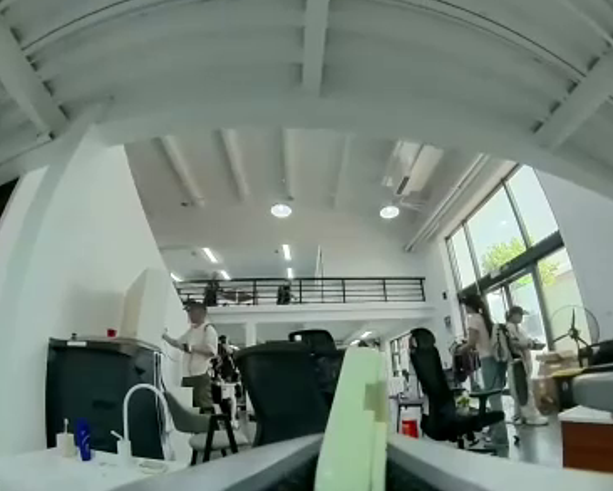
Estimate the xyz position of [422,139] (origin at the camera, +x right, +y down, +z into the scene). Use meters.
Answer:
(0.751, -0.736, 1.579)

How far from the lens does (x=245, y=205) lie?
7.307m

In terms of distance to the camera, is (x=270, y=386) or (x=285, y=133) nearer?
(x=270, y=386)

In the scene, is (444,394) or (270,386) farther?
(444,394)

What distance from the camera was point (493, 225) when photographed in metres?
4.551

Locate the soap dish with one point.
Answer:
[350,470]

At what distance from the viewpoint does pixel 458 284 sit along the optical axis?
5.601m

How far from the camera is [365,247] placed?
7.175 metres

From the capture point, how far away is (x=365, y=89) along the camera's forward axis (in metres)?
1.508

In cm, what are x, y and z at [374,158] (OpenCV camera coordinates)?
(154.8, -210.0, 585.4)

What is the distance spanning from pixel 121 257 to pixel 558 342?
6453 millimetres

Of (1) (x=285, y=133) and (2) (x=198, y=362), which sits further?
(1) (x=285, y=133)

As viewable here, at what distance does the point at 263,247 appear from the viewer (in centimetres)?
707.4

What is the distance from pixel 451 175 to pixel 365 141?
2019 millimetres

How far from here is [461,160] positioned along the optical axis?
15.467 ft

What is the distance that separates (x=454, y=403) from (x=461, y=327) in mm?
4834

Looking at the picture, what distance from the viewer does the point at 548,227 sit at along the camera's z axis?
10.298 ft

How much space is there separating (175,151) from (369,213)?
5355mm
